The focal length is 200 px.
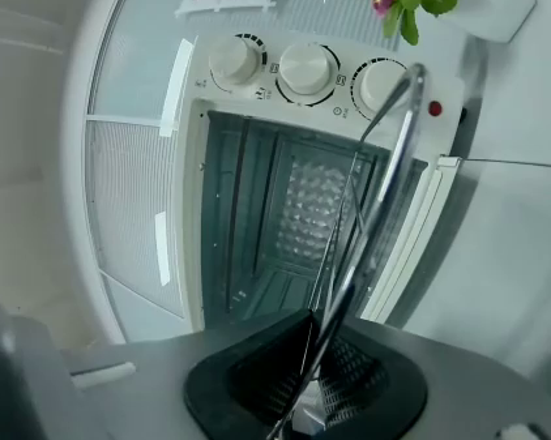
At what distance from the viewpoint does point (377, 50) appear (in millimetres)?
108

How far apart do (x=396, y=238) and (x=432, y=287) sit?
0.201 ft

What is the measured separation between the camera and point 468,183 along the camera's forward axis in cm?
11.3

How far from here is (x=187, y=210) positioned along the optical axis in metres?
0.207

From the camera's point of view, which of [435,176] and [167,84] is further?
[167,84]

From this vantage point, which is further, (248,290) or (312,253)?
(312,253)

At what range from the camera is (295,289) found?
0.416 m

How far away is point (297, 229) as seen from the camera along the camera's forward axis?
0.442 m

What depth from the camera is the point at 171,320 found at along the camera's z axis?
1.199 metres

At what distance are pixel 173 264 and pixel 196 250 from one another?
92.5 centimetres

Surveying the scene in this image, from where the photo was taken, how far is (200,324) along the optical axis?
28.1 cm

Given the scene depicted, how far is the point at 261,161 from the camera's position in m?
0.350

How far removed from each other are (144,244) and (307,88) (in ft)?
3.987

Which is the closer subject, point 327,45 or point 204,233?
point 327,45

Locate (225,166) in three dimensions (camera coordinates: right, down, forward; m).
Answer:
(-0.060, -0.062, 0.229)

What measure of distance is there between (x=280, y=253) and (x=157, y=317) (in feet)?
4.277

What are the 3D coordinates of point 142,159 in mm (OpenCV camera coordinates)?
(-647, -282, 875)

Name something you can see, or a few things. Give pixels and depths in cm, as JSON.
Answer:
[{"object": "rack", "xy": [372, 176], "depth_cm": 33.2}]
